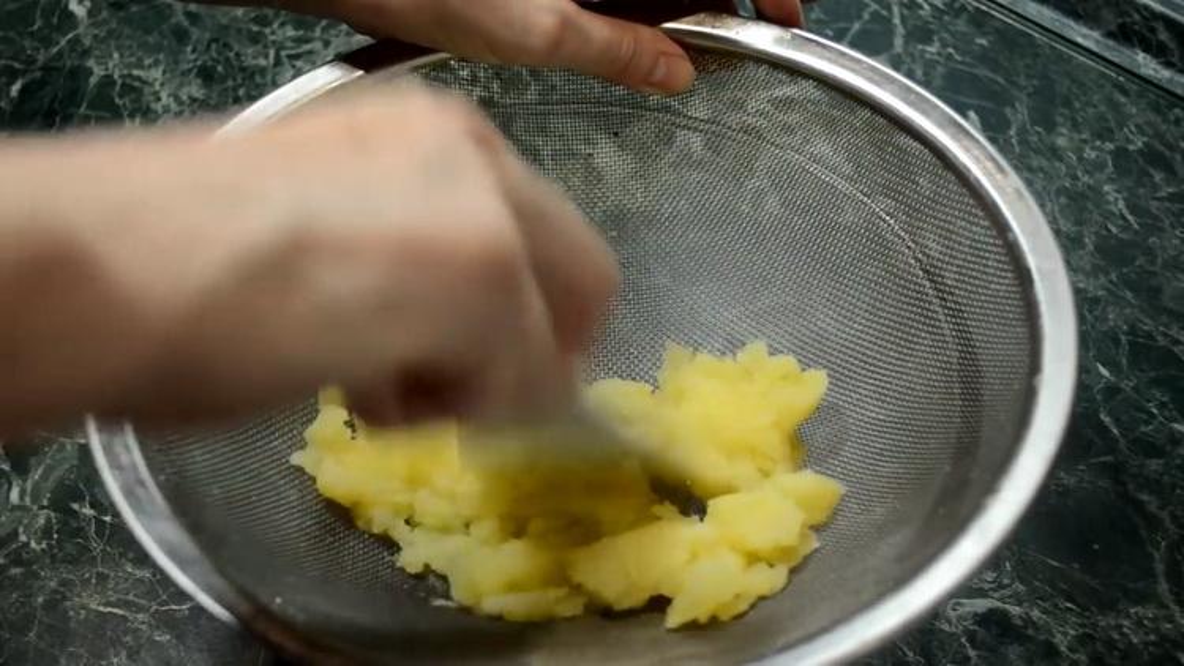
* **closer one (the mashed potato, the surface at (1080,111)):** mashed potato
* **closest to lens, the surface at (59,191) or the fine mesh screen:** surface at (59,191)
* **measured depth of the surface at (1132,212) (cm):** 58
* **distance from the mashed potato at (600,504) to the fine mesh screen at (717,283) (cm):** 9
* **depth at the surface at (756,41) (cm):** 51
